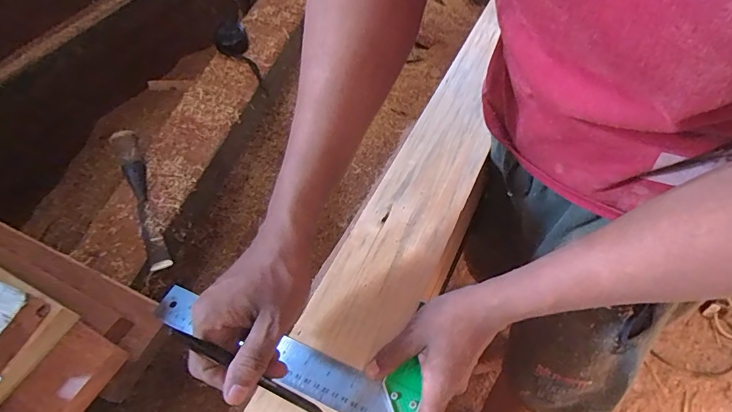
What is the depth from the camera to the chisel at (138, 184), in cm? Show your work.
Edge pixels: (120, 130), (163, 269)
Actual span parallel to the image plane ≈ 22.4 cm
Span in pixels = √((163 − 120)² + (269 − 130)²) = 145 px
Focal length ≈ 430 px
Depth = focal length × actual span ÷ span in pixels = 430 × 22.4 ÷ 145 = 66.4 cm
